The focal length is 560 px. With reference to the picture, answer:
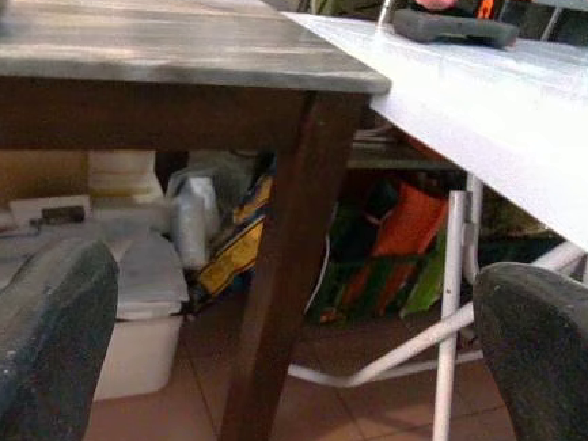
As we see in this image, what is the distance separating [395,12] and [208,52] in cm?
38.1

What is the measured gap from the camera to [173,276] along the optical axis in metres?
0.992

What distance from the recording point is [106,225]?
1.036 metres

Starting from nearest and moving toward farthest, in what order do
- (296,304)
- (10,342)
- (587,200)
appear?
(10,342), (587,200), (296,304)

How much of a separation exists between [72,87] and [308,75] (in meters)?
0.226

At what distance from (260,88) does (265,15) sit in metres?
0.255

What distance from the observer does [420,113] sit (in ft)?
1.770

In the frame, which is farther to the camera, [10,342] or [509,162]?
[509,162]

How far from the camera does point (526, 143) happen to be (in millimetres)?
476

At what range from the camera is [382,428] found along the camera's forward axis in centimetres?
109.2

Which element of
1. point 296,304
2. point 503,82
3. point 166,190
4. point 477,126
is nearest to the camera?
point 477,126

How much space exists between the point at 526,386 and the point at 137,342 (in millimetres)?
980

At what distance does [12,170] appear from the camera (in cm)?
91.8

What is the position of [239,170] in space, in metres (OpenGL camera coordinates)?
(-0.117, 0.105, -1.172)

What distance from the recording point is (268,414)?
89.0cm

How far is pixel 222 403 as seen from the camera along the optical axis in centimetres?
106.8

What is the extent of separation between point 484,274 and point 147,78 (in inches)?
17.49

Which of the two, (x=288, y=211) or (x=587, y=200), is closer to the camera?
(x=587, y=200)

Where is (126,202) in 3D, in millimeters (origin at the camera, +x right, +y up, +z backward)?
(-327, 34, -1061)

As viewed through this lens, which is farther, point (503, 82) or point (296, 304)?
point (296, 304)

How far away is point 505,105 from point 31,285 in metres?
0.573

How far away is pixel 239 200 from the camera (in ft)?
3.739

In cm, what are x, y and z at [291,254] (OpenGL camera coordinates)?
(-0.4, -4.5, -71.2)
